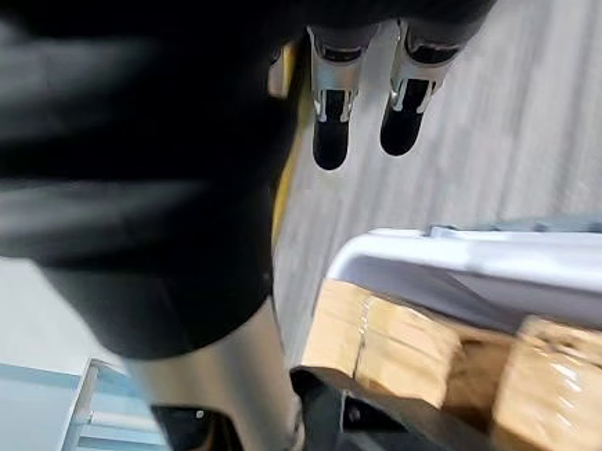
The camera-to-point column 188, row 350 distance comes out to 3 inches.
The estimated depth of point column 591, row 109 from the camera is 29 inches.
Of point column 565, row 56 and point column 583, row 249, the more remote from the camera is point column 565, row 56.
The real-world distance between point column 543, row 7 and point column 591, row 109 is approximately 12 inches.
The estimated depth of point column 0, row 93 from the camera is 2 inches.
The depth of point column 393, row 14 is 3 inches.
